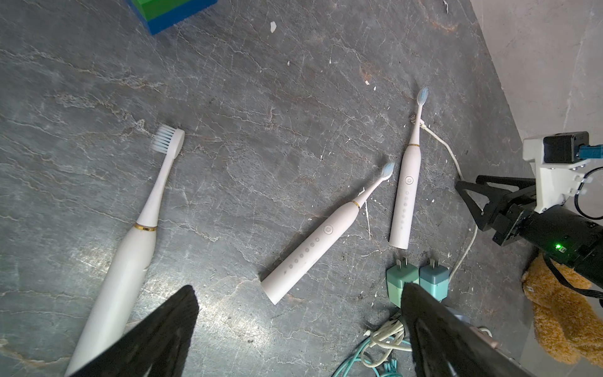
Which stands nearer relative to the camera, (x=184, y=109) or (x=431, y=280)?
(x=184, y=109)

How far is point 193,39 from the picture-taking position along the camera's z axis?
182 millimetres

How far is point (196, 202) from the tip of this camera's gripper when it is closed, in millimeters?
138

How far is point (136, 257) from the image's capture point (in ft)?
0.514

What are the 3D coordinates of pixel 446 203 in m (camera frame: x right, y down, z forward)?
(0.254, 0.038, 0.367)

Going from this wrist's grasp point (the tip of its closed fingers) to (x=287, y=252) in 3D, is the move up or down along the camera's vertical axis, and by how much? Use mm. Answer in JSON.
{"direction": "down", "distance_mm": 25}

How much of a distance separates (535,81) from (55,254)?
0.727 m

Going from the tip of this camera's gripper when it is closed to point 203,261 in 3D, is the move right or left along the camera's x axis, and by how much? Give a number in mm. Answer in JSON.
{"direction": "left", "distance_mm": 91}

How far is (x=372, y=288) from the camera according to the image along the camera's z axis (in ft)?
0.982

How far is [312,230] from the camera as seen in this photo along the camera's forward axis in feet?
0.810

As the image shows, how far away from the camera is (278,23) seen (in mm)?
214

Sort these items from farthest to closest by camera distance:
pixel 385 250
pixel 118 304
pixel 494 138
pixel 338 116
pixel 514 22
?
pixel 494 138, pixel 514 22, pixel 385 250, pixel 338 116, pixel 118 304

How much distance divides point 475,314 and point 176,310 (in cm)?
59.2

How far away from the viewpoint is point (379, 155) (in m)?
0.288

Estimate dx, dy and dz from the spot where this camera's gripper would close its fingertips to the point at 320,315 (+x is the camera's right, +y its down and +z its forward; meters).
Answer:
(0.024, 0.107, 0.166)

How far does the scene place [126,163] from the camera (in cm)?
16.7

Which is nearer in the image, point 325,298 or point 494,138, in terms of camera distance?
point 325,298

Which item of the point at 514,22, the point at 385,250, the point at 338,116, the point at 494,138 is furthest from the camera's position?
the point at 494,138

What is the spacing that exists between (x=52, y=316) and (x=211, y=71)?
0.213 metres

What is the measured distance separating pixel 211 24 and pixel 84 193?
164 mm

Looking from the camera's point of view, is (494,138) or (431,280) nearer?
(431,280)

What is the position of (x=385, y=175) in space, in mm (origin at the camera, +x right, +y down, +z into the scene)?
(109, -6, 272)

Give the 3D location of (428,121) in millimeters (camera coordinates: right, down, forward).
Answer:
(201, -87, 331)

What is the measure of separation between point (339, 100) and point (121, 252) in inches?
9.72

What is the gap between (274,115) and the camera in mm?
219

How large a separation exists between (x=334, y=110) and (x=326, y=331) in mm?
258

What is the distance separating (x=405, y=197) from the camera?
29.1 centimetres
